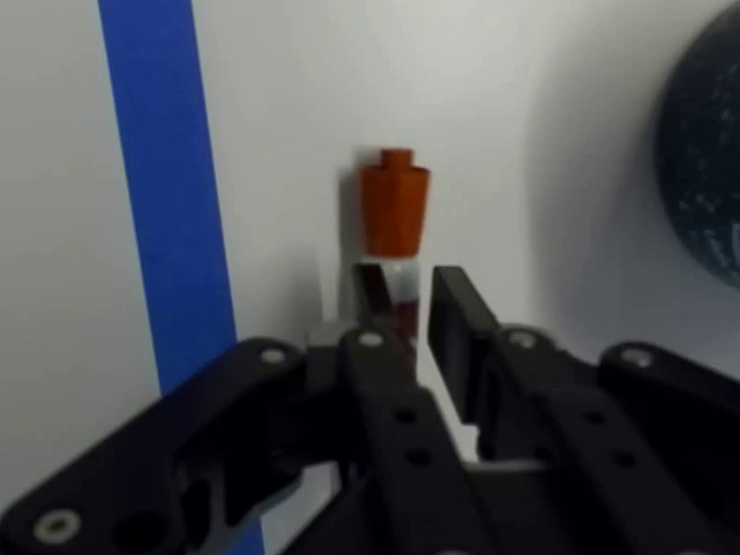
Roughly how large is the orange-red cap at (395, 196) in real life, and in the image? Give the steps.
Real size ≈ 2.9 cm
Edges: (395, 148), (395, 256)
Size in pixels = 256 − 148 = 108 px
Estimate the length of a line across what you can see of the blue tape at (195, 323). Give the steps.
Real size ≈ 2.3 cm
Edges: (121, 144), (207, 130)
Size in pixels = √((207 − 121)² + (144 − 130)²) = 87 px
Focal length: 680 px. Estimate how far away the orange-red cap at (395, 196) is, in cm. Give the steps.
Distance = focal length × real size / size in pixels = 680 × 2.9 / 108 = 18.3 cm
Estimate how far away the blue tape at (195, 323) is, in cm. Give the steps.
Distance = focal length × real size / size in pixels = 680 × 2.3 / 87 = 18.0 cm
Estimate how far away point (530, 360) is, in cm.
12.0
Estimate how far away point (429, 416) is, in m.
0.097
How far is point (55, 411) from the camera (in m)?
0.192
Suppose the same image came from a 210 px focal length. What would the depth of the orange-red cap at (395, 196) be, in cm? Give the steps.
Distance = focal length × real size / size in pixels = 210 × 2.9 / 108 = 5.6 cm
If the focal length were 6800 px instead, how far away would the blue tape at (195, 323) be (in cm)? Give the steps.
Distance = focal length × real size / size in pixels = 6800 × 2.3 / 87 = 179.8 cm
